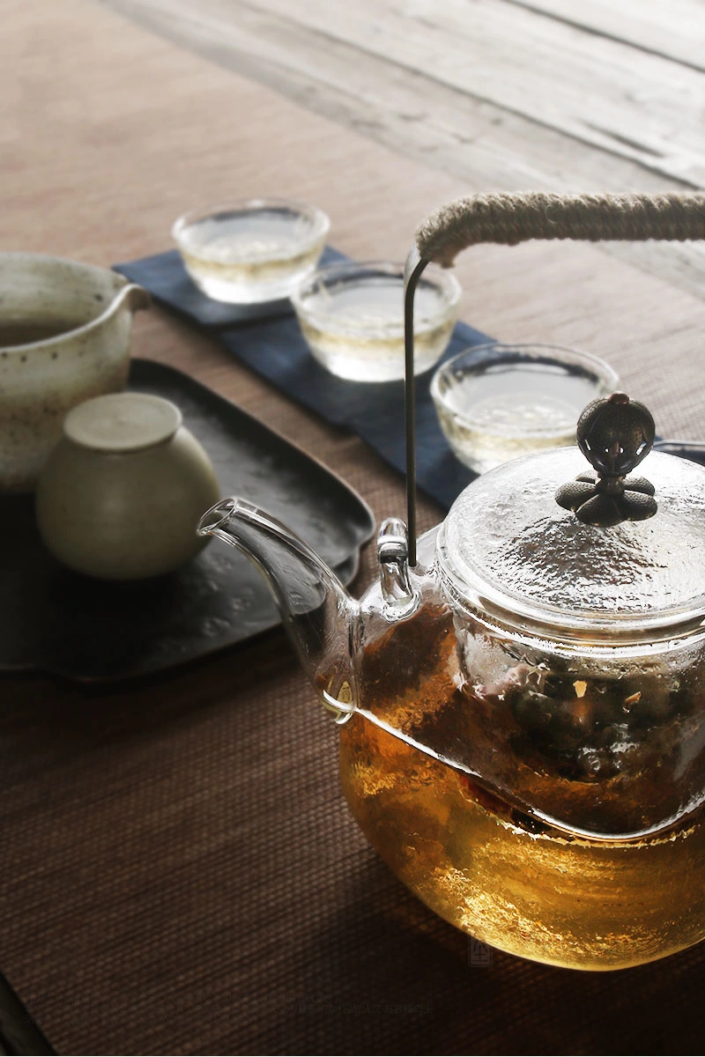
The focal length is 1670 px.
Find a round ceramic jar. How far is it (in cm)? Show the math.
Pixel: (123, 490)
Edge pixels: (100, 578), (149, 395)
Span in the image = √((149 - 100)² + (578 - 395)²) = 189 px
Real span ≈ 7.6 cm
Depth = focal length · real span / span in the image = 1670 · 7.6 / 189 = 67.2 cm
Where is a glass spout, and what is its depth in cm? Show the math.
Pixel: (300, 596)
Edge pixels: (233, 497), (354, 708)
Span in the image = √((354 - 233)² + (708 - 497)²) = 243 px
Real span ≈ 7.9 cm
Depth = focal length · real span / span in the image = 1670 · 7.9 / 243 = 54.3 cm
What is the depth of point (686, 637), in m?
0.49
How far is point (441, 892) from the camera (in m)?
0.53
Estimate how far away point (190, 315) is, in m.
0.91
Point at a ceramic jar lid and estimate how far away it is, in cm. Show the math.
Pixel: (122, 422)
Edge pixels: (63, 427), (181, 417)
Span in the image = √((181 - 63)² + (427 - 417)²) = 118 px
Real span ≈ 4.7 cm
Depth = focal length · real span / span in the image = 1670 · 4.7 / 118 = 66.5 cm
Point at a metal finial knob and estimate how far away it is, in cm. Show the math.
Pixel: (612, 461)
Edge pixels: (604, 528), (621, 393)
Span in the image = √((621 - 604)² + (528 - 393)²) = 136 px
Real span ≈ 4.1 cm
Depth = focal length · real span / span in the image = 1670 · 4.1 / 136 = 50.3 cm
